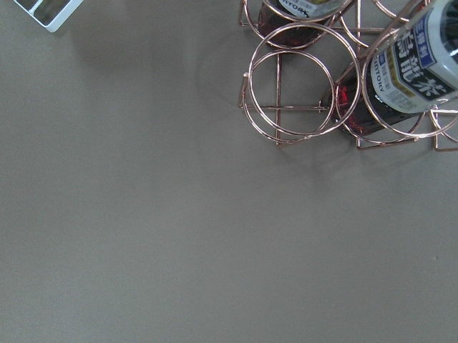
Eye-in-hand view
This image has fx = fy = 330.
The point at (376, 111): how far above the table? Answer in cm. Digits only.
10.5

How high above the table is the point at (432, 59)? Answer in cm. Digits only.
17.7

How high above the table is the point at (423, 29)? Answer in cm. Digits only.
17.6

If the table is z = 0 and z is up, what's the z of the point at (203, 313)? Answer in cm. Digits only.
0.0

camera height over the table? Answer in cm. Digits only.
36.1

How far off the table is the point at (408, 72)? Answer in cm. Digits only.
15.7

